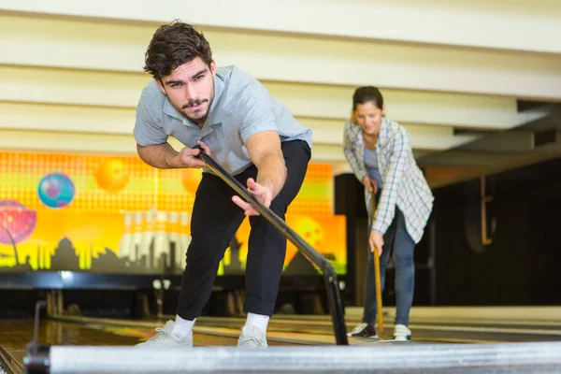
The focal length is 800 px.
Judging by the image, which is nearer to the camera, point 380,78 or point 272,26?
point 272,26

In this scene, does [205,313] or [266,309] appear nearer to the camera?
[266,309]

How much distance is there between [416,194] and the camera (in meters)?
4.04

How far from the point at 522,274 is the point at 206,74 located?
6.93 meters

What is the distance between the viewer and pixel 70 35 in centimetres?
604

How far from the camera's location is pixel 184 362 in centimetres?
156

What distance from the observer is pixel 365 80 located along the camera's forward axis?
21.8ft

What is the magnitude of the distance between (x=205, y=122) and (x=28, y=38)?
4033 mm

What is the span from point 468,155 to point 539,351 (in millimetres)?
7857

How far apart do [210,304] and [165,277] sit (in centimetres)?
71

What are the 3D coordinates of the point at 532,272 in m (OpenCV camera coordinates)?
(2.62, 0.89, 8.31)

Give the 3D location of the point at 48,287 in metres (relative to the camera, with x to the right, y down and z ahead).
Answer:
(-2.83, 1.22, 9.72)

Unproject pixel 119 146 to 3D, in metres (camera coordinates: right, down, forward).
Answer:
(-2.02, -0.51, 10.00)

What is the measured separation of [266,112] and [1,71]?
5.45 m

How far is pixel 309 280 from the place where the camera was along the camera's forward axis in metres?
10.6

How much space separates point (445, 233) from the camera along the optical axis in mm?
10367

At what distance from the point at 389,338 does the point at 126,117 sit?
554cm

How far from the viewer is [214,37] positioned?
20.3 ft

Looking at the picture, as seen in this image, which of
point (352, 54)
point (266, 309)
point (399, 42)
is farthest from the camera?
point (352, 54)

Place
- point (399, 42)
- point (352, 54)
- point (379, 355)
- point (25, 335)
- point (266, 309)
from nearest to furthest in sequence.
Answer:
point (379, 355) < point (266, 309) < point (25, 335) < point (399, 42) < point (352, 54)

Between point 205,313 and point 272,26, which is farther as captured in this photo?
point 205,313

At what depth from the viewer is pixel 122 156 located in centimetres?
1091

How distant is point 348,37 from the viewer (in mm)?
5527
